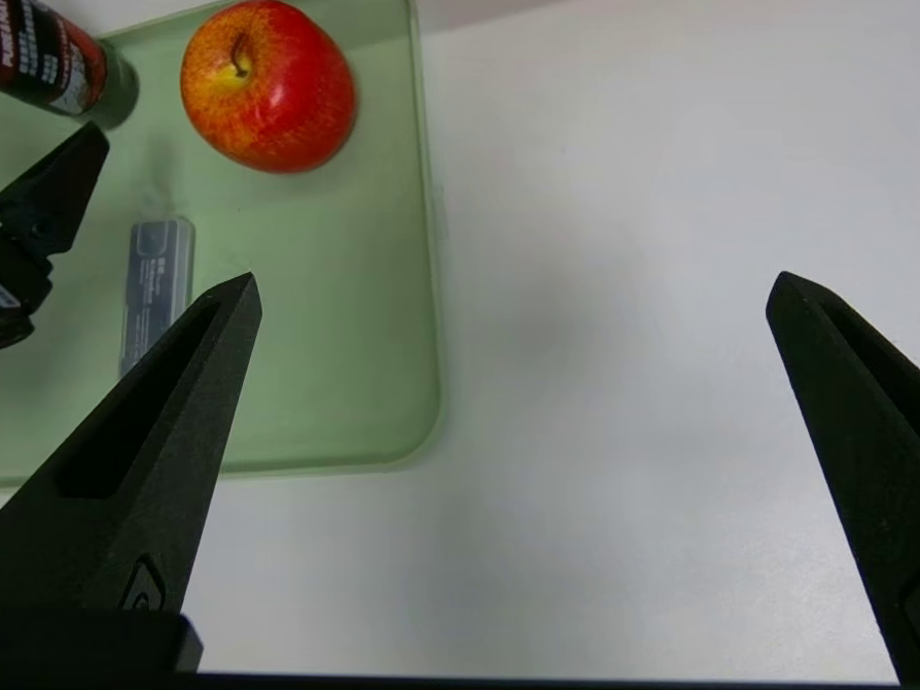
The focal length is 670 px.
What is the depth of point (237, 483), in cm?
35.6
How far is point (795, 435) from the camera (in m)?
0.286
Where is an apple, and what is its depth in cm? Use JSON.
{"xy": [268, 91], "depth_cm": 29.9}
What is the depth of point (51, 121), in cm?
42.2
